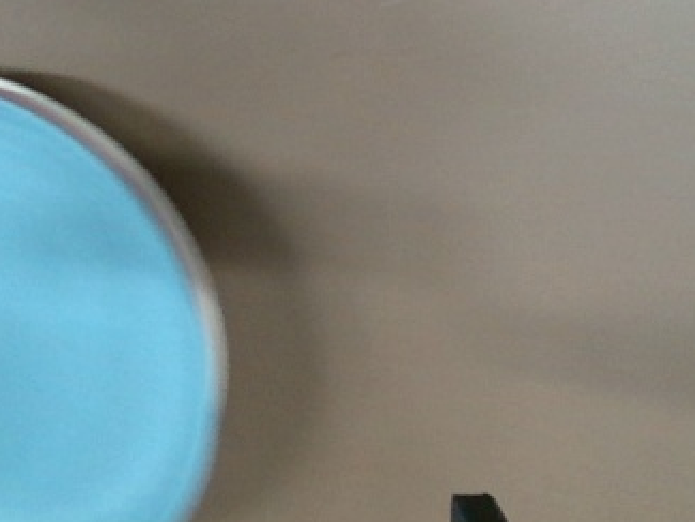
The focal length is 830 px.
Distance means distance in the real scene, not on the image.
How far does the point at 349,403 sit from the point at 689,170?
14.6 centimetres

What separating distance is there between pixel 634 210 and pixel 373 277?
0.091m

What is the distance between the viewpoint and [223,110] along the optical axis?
28.7 centimetres

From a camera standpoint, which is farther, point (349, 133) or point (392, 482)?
point (392, 482)

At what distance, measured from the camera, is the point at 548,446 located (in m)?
0.323

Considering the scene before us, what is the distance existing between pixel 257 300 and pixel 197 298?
1.37 inches

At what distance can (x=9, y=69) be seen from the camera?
28.8cm

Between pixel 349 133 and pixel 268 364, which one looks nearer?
pixel 349 133

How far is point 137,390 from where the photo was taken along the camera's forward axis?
31.1 centimetres

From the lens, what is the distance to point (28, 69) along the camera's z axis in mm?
287

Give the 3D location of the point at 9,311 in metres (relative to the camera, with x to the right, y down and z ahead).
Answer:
(-0.130, 0.019, 0.309)

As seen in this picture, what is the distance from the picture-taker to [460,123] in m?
0.281

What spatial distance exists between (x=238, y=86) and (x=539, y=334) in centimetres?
13.9

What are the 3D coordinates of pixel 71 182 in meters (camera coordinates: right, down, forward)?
(-0.098, -0.028, 0.286)

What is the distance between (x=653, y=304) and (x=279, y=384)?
0.455 feet

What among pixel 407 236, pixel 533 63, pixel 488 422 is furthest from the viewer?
pixel 488 422

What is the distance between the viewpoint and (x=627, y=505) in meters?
0.329

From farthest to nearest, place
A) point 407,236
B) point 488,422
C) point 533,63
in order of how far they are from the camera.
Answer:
1. point 488,422
2. point 407,236
3. point 533,63

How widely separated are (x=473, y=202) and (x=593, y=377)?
0.079 m

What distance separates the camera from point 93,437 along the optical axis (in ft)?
1.051

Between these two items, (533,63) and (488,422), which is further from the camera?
(488,422)

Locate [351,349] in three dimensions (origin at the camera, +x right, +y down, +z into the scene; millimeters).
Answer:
(1, 33, 316)

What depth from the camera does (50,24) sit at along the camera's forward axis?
281 mm
